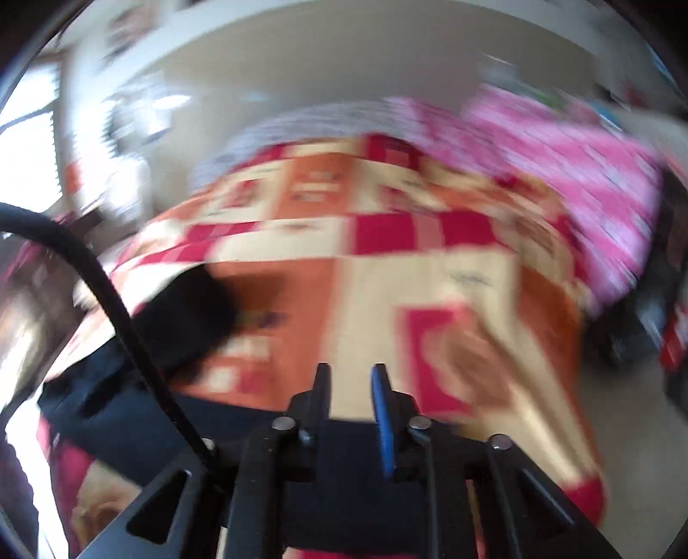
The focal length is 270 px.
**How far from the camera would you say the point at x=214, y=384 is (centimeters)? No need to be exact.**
The point at x=214, y=384 sits about 26 centimetres away.

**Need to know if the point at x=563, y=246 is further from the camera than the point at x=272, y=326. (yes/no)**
yes

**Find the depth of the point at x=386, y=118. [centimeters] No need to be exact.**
Looks like 87 centimetres.

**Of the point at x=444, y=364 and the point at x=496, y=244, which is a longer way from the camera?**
The farther one is the point at x=496, y=244.

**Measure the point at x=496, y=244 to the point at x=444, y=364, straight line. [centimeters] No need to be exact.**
It comes to 24 centimetres.

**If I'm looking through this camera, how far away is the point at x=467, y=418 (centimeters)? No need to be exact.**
Looks like 20 centimetres.

